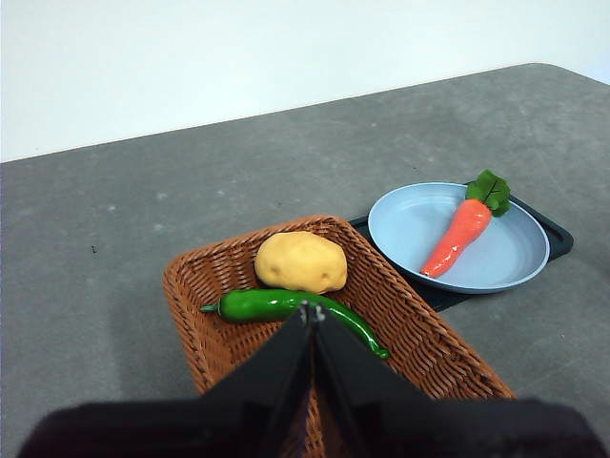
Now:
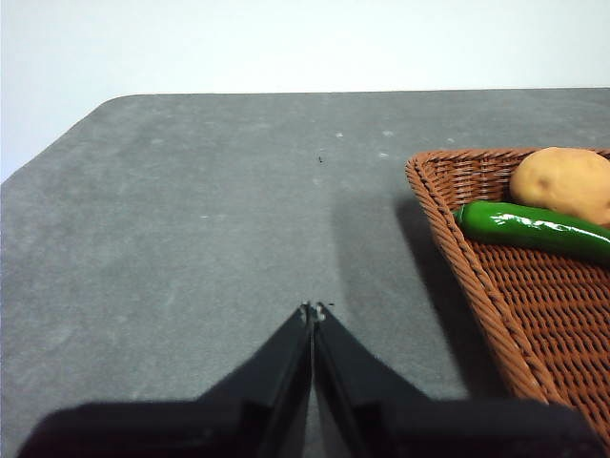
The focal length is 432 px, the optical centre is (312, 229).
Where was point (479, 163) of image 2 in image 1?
[230, 252]
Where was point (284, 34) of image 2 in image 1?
[26, 98]
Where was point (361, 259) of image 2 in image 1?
[142, 371]
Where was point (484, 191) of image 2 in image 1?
[240, 272]
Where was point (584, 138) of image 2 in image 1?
[328, 167]
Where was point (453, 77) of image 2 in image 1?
[219, 110]
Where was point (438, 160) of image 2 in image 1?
[194, 261]
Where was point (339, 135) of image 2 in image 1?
[111, 208]
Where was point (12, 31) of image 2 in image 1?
out of view
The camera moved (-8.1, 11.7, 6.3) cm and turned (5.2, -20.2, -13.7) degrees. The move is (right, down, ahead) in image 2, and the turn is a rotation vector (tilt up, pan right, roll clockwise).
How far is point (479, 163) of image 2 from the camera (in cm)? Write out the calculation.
Match in image 1: (230, 252)
Lens distortion: small
Corrected for the turn = (230, 252) rotated by (-5.2, 20.2, 13.7) degrees = (375, 290)
Shift in y = 290 - 163 = 127 px
Pixels from centre = 290 - 229 = 61 px
Depth = (focal length * move down - pixels from centre * move ahead) / shift = (432 * 11.7 - 61 * 6.3) / 127 = (5054.4 - 384.3) / 127 = 4670.1 / 127 = 36.8 cm
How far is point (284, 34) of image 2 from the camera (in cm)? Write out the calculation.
Match in image 1: (26, 98)
Lens distortion: small
Corrected for the turn = (26, 98) rotated by (-5.2, 20.2, 13.7) degrees = (240, 117)
Shift in y = 117 - 34 = 83 px
Pixels from centre = 117 - 229 = -112 px
Depth = (focal length * move down - pixels from centre * move ahead) / shift = (432 * 11.7 - (-112) * 6.3) / 83 = (5054.4 - (-705.6)) / 83 = 5760 / 83 = 69.4 cm
